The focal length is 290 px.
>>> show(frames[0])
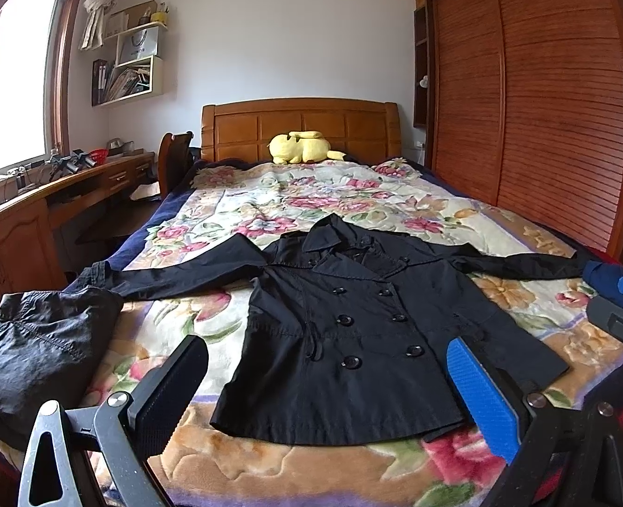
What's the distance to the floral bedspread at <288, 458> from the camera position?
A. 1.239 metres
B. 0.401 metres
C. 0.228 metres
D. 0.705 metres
C. 0.228 metres
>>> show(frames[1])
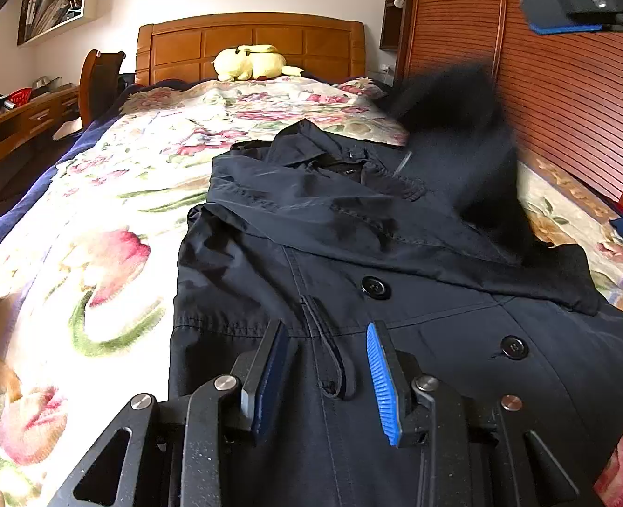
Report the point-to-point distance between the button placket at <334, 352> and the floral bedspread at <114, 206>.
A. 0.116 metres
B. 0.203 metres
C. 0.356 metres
C. 0.356 metres
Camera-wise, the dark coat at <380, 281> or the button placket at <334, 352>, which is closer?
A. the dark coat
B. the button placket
B. the button placket
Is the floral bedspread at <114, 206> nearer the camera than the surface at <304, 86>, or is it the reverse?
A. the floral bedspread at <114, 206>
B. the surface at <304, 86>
A. the floral bedspread at <114, 206>
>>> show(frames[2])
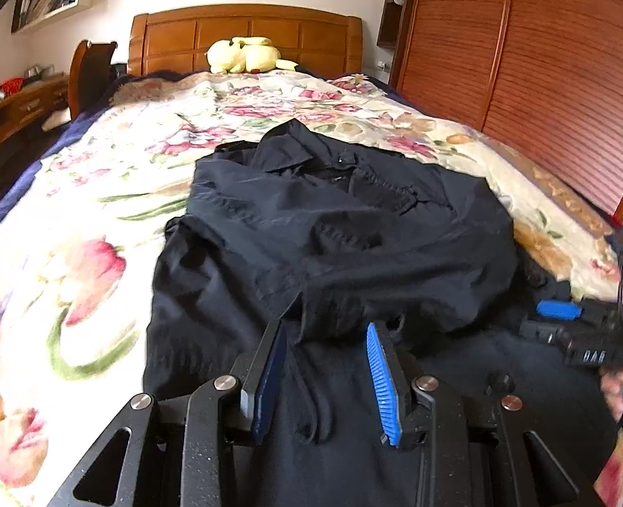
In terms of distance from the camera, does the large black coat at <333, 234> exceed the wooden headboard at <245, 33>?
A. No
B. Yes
A. No
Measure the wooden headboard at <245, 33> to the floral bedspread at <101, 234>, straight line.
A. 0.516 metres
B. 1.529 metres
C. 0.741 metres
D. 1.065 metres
B. 1.529 metres
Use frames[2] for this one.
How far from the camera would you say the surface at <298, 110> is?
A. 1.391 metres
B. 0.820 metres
B. 0.820 metres
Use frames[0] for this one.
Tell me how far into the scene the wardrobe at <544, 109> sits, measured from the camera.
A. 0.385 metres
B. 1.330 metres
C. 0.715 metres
C. 0.715 metres
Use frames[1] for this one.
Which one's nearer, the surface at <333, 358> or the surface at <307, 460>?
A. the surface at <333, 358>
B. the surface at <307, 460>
B. the surface at <307, 460>
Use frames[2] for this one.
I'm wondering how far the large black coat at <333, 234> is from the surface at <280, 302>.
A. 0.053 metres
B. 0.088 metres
B. 0.088 metres
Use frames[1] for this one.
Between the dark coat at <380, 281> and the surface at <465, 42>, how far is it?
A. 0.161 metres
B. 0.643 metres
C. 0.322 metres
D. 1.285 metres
D. 1.285 metres
